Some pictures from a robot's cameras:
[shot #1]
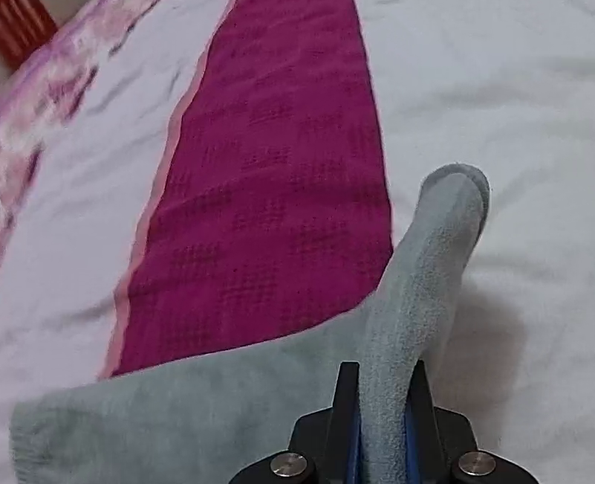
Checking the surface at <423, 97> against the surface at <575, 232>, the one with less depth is the surface at <575, 232>.
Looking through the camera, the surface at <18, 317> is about 348 millimetres away.
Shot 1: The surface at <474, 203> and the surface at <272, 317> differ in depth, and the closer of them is the surface at <474, 203>.
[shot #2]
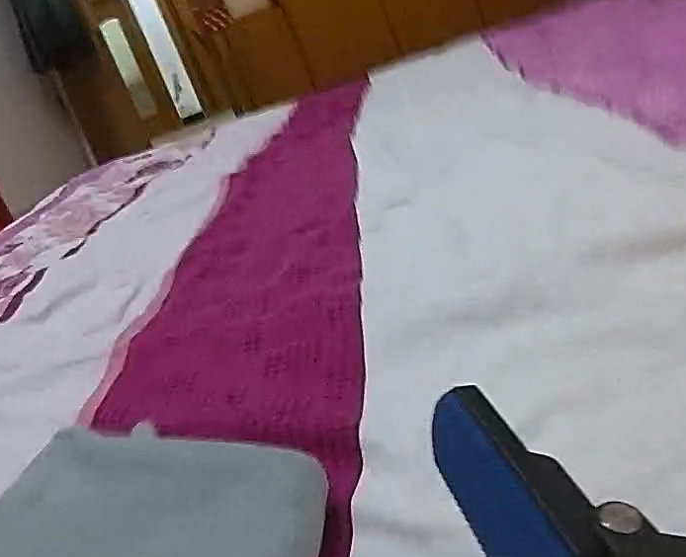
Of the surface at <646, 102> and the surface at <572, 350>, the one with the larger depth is the surface at <646, 102>.
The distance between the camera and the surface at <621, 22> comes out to 951 millimetres.
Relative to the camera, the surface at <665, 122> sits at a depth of 481 millimetres.
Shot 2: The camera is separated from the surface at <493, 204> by 473 millimetres.
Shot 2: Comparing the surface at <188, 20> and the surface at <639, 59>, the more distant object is the surface at <188, 20>.
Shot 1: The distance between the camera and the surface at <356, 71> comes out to 381 millimetres.
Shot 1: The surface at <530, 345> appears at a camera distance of 194 millimetres.
